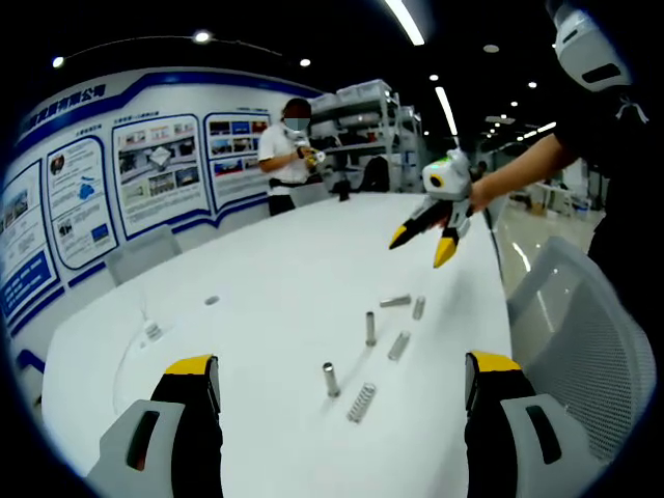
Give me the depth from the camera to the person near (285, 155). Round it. 1.5 m
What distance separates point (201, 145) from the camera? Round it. 1.7 m
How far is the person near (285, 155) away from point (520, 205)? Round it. 5.6 m
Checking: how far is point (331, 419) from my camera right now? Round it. 0.2 m
